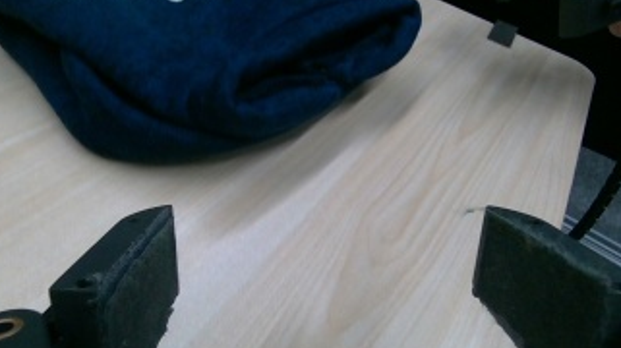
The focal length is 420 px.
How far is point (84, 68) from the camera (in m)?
0.175
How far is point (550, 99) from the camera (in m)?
0.303
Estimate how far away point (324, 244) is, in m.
0.179
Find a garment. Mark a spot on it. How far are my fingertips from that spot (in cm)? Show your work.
Where the fingertips would meet: pixel (326, 233), depth ≈ 11.4 cm
Garment: pixel (200, 60), depth ≈ 19.3 cm
Ahead = object depth - fingertip depth = 19.3 - 11.4 = 7.9 cm
Right of the fingertips ≈ -5.1 cm
Down from the fingertips ≈ -7.4 cm
Total distance = sqrt(ahead^2 + right^2 + down^2) = sqrt(7.9^2 + (-5.1)^2 + (-7.4)^2) = 12.0 cm
